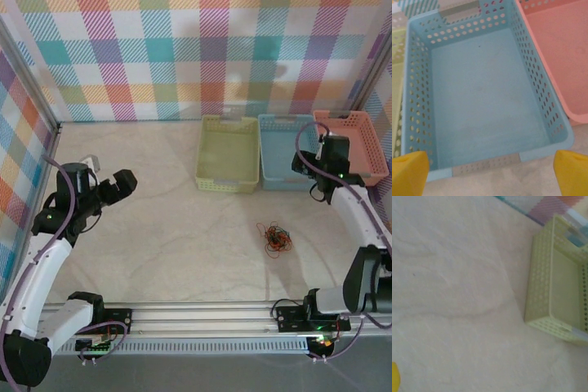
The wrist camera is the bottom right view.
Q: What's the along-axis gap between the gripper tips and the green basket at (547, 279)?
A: 30 cm
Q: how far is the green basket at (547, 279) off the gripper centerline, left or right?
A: Right: 12 cm
